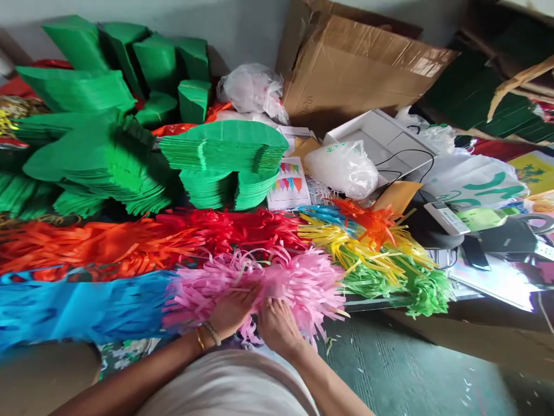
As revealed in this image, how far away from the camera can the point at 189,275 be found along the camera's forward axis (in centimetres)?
42.8

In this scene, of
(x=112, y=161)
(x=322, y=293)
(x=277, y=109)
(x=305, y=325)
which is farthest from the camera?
(x=277, y=109)

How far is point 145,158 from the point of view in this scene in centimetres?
41.9

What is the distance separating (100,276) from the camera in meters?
0.404

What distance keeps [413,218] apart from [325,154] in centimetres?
41.9

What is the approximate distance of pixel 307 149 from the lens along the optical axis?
2.370 ft

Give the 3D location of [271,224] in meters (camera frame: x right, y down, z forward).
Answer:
(-0.017, 0.065, 0.537)

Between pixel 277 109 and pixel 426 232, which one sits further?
pixel 277 109

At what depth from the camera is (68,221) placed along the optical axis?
0.455 metres

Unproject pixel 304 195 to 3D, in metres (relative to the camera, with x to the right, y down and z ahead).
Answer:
(0.092, -0.058, 0.622)

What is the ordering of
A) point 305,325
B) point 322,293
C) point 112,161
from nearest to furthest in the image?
point 112,161, point 305,325, point 322,293

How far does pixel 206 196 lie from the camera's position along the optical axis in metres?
0.471

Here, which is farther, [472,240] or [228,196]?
[472,240]

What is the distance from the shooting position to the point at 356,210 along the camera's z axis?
23.82 inches

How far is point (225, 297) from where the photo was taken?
40.5 cm

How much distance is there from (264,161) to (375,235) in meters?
0.474

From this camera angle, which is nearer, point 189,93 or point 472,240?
point 189,93

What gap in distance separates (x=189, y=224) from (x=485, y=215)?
36.82 inches

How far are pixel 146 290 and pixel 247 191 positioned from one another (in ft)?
1.253

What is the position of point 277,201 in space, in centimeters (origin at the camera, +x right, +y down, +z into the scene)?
(-0.1, -2.7, 60.0)

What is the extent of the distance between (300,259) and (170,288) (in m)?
0.324

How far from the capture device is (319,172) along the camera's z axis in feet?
2.177

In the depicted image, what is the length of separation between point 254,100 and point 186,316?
34.23 inches
